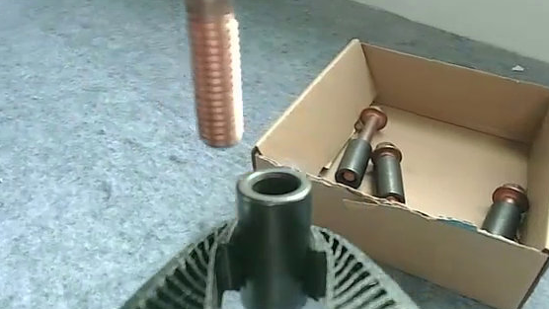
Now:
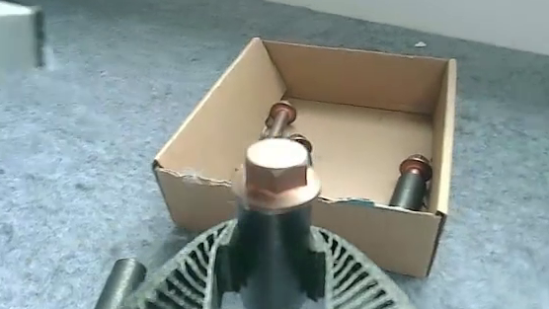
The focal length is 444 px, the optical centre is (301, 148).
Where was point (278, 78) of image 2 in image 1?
[371, 83]
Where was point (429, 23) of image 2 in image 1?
[529, 48]
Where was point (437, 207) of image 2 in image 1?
[545, 244]
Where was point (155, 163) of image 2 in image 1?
[255, 149]
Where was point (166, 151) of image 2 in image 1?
[266, 139]
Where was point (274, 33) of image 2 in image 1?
[365, 36]
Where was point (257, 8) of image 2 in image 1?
[350, 9]
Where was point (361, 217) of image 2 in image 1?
[461, 239]
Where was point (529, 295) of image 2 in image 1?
out of view
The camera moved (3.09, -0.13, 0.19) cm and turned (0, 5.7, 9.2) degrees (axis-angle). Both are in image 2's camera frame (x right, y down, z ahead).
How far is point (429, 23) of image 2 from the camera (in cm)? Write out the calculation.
Match in image 1: (529, 48)
Lens distortion: small
With the camera's turn undone = (529, 48) rotated by (0, -5.7, -9.2) degrees = (458, 22)
Shift in x = 458 - 429 = 29 px
Pixels from centre = 458 - 301 = 157 px
Depth = (focal length * move right - pixels from centre * move ahead) / shift = (444 * 3.09 - 157 * 0.19) / 29 = (1371.96 - 29.83) / 29 = 1342.13 / 29 = 46.3 cm
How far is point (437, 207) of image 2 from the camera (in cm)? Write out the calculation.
Match in image 1: (545, 244)
Lens distortion: small
With the camera's turn undone = (545, 244) rotated by (0, -5.7, -9.2) degrees = (502, 204)
Shift in x = 502 - 437 = 65 px
Pixels from centre = 502 - 301 = 201 px
Depth = (focal length * move right - pixels from centre * move ahead) / shift = (444 * 3.09 - 201 * 0.19) / 65 = (1371.96 - 38.19) / 65 = 1333.77 / 65 = 20.5 cm
